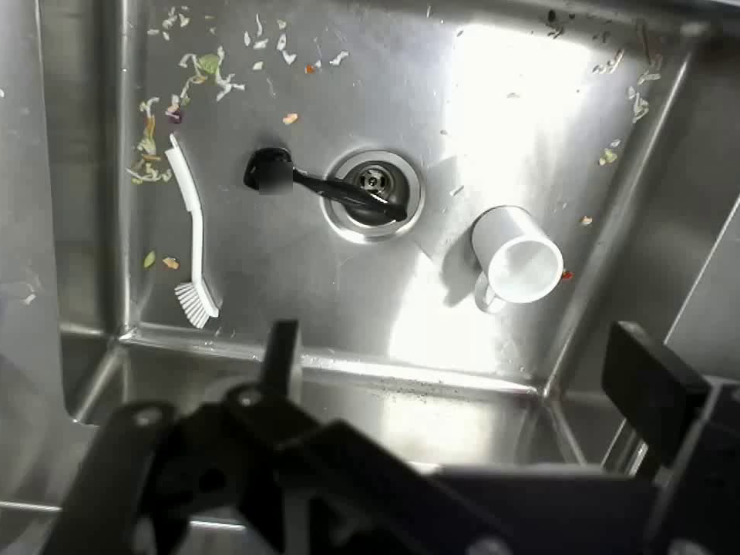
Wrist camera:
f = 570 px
Prompt: How far does the camera sit from the side wall at 85,193?
A. 368 mm
B. 661 mm
Response: B. 661 mm

Prompt: How far off is the sink at 295,284 from whoever took this picture?
A. 756 mm
B. 435 mm
Response: A. 756 mm

Prompt: depth of the white mug at 513,255
A. 167 mm
B. 684 mm
C. 338 mm
D. 83 mm
Response: B. 684 mm

